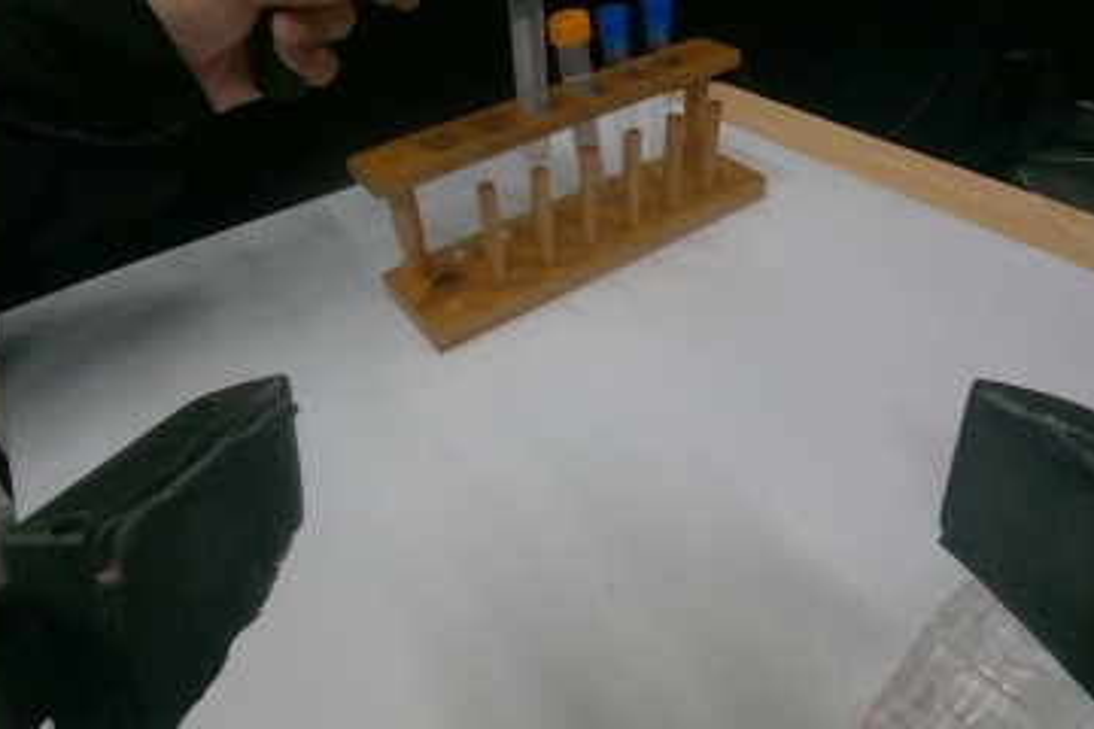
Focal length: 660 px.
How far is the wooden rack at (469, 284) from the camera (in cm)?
38.7
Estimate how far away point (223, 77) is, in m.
0.32
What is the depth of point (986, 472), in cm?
8.0
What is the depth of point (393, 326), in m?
0.36
